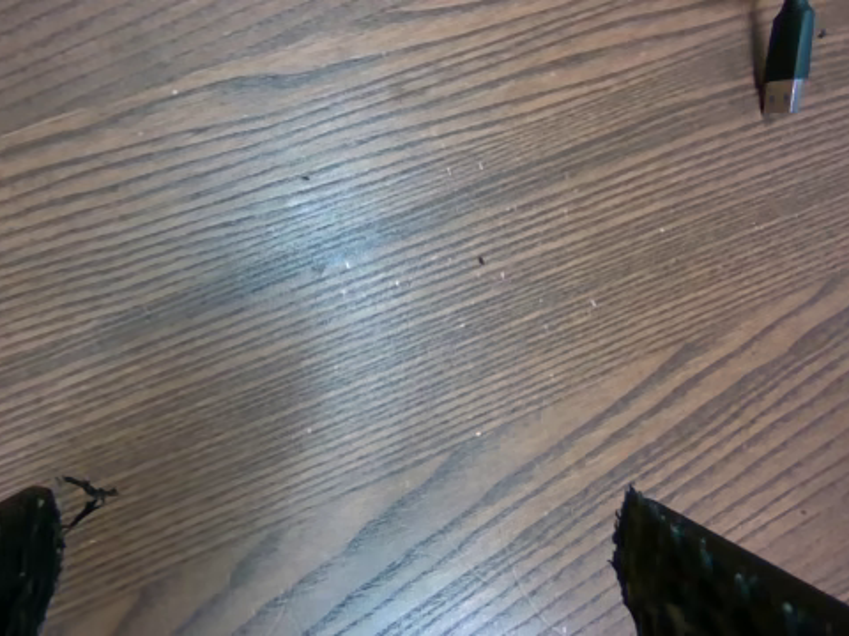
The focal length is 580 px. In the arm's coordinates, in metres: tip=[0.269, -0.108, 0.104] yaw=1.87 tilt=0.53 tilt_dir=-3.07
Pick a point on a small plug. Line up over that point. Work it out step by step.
Small plug: pixel (787, 25)
Where the gripper would land: (301, 430)
Error right in the picture ≈ 0.188 m
Error up in the picture ≈ 0.160 m
Picture right, in the arm's axes = (cos(yaw), sin(yaw)) = (cos(1.87), sin(1.87)) = (-0.295, 0.956)
Picture up, in the arm's axes = (-sin(yaw), cos(yaw)) = (-0.956, -0.295)
Move = error right × picture right + error up × picture up = 0.188 × (-0.295, 0.956) + 0.160 × (-0.956, -0.295) = (-0.208, 0.133) m
Goal = tip + move = (0.269, -0.108) + (-0.208, 0.133) = (0.061, 0.025) m
Length of the move = √((-0.208)² + 0.133²) = 0.247 m
Lined up already (within 0.02 m)? 0.247 ≥ 0.02, so no
